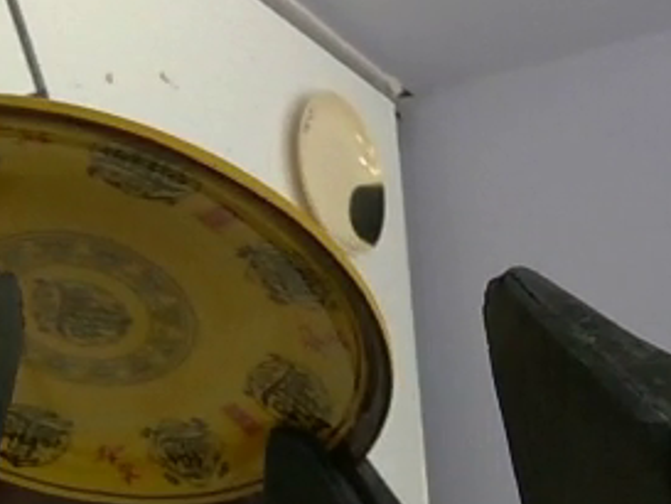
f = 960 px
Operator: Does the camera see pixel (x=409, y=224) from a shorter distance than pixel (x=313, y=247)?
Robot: No
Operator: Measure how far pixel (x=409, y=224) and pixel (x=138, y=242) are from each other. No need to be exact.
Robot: 87 cm
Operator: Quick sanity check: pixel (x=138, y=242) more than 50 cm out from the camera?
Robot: No
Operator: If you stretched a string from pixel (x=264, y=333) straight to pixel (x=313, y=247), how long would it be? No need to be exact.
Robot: 4 cm
